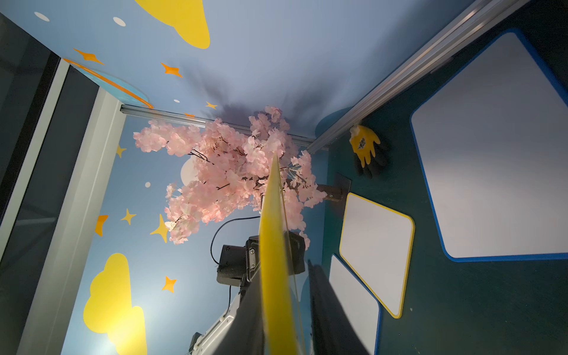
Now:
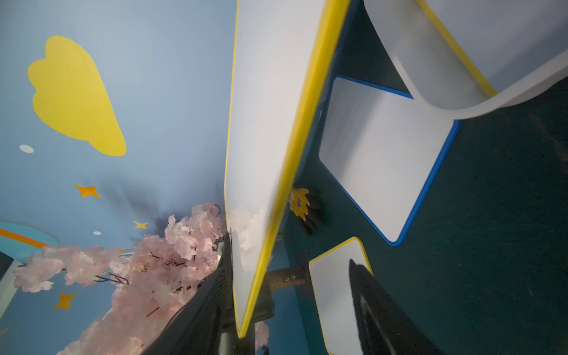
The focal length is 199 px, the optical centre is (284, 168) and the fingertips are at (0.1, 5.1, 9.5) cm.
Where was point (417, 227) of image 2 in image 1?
[488, 270]
